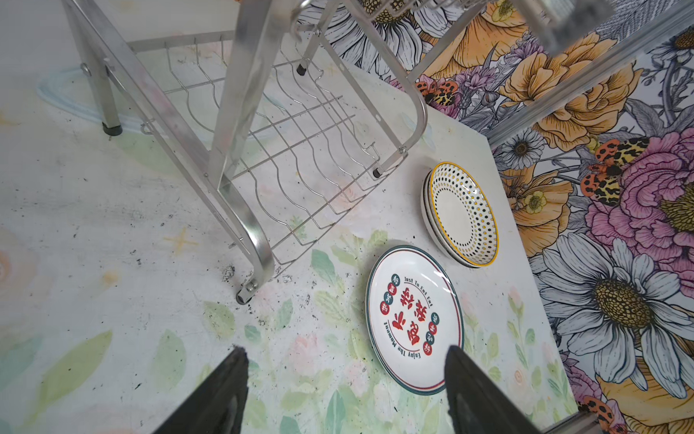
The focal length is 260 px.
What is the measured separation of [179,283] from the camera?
27.0 centimetres

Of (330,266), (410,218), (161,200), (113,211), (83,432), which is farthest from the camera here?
(410,218)

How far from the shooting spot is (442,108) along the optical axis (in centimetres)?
77.2

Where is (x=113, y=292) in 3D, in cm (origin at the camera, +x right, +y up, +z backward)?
(-21.3, -6.4, -24.1)

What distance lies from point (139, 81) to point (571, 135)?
94.4 cm

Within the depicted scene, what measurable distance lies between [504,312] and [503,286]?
0.06 m

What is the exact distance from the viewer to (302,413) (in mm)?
287

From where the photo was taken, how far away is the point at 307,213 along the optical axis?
0.38 metres

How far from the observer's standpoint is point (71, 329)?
0.719ft

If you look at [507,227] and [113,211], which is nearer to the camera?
[113,211]

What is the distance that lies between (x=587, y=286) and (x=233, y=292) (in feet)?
2.66

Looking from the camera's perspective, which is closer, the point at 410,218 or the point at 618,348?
the point at 410,218

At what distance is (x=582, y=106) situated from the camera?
702mm

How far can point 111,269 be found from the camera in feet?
0.81

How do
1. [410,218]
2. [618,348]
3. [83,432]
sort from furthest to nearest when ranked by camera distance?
[618,348]
[410,218]
[83,432]

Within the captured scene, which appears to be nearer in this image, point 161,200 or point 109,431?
point 109,431

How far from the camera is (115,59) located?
0.539ft

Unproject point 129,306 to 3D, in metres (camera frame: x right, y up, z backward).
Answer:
(-0.200, -0.077, -0.243)

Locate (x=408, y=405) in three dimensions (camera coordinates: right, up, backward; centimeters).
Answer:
(8.4, -23.9, -35.6)

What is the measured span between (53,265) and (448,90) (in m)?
0.81

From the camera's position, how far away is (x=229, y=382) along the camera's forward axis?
81 millimetres

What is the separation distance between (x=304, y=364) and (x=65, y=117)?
13.87 inches

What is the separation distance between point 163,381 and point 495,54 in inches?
32.48
